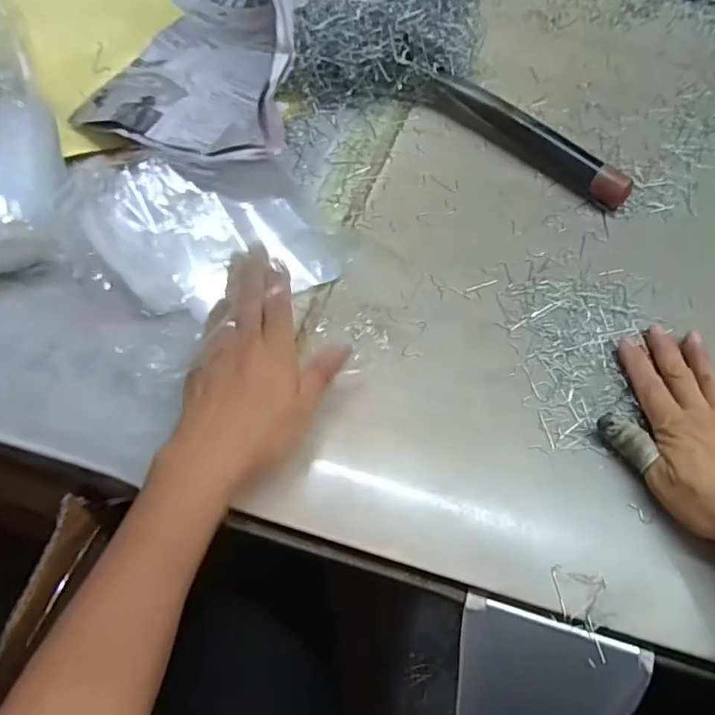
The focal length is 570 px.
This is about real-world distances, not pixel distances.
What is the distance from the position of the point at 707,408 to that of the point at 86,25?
25.34 inches

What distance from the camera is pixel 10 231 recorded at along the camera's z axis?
0.46 metres

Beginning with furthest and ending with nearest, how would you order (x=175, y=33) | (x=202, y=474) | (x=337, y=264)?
(x=175, y=33) > (x=337, y=264) > (x=202, y=474)

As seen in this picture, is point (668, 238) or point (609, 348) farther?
point (668, 238)

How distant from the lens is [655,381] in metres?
0.39

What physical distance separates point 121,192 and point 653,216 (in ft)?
1.48

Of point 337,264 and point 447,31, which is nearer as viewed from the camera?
point 337,264

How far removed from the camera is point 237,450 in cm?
33.6

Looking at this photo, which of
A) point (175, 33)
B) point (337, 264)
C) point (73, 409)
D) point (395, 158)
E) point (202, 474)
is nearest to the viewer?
point (202, 474)

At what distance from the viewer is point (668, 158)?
54.4 centimetres

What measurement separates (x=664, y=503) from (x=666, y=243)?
0.25m

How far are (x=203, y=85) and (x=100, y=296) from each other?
8.81 inches

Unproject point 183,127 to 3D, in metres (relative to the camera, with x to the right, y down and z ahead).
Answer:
(-0.146, -0.191, 0.524)

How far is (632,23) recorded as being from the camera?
67.5cm

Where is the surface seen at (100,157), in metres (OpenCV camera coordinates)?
(-0.227, -0.172, 0.548)

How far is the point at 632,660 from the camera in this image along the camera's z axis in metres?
0.32

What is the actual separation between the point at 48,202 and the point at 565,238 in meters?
0.42

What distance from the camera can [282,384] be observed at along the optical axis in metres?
0.36

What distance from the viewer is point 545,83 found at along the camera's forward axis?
2.008ft

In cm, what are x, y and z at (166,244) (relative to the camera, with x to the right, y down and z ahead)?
(-14.9, -8.4, 47.4)

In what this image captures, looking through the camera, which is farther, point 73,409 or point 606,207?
point 606,207

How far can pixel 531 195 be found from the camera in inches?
20.57

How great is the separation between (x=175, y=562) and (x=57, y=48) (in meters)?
0.51
